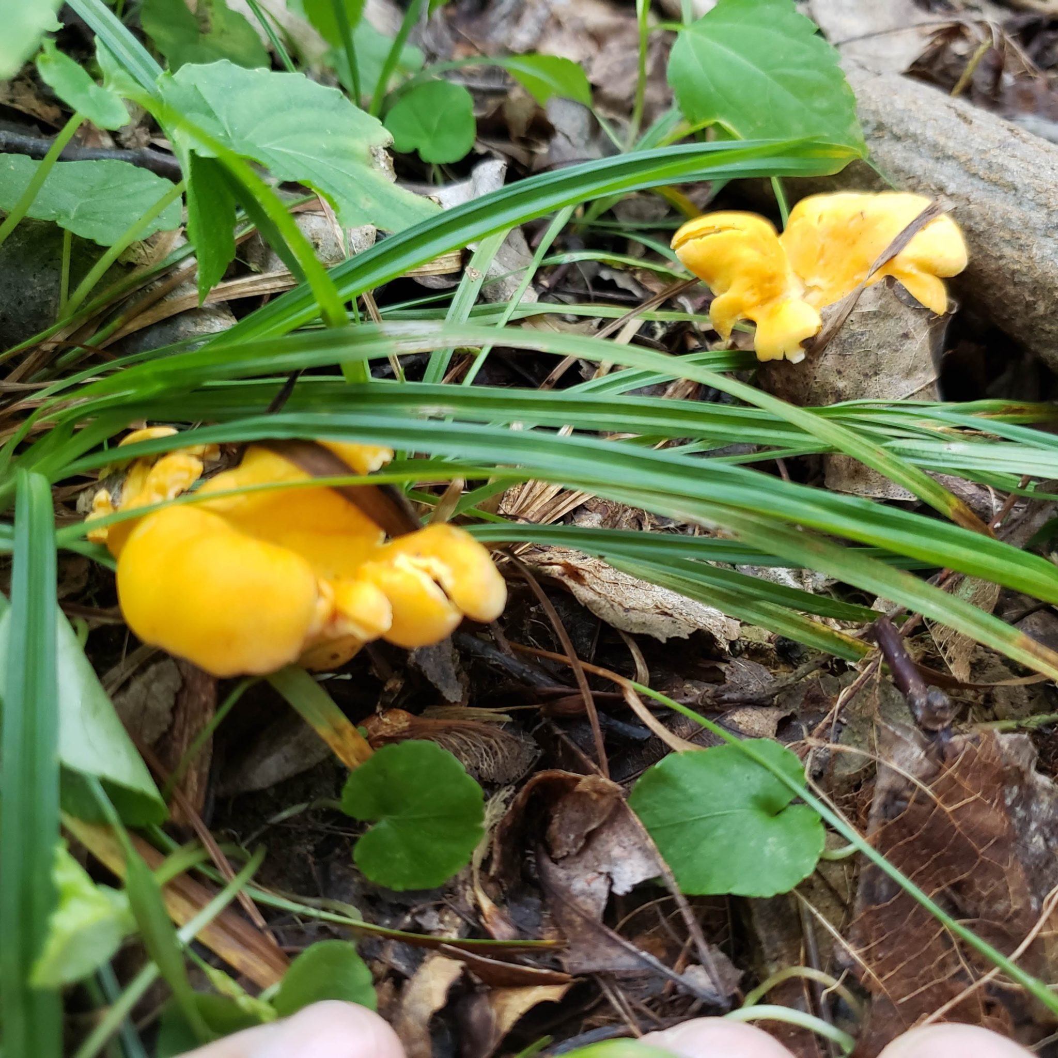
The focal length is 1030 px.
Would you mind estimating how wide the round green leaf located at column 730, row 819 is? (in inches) 1.0 inches.
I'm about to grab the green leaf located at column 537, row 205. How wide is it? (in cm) 0.7 centimetres.
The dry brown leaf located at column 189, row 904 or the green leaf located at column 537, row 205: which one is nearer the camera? The dry brown leaf.
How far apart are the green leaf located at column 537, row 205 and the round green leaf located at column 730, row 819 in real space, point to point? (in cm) 9.8 centimetres.
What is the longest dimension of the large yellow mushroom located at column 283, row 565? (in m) 0.053 metres.
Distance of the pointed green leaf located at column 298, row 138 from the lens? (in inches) 6.4 inches.
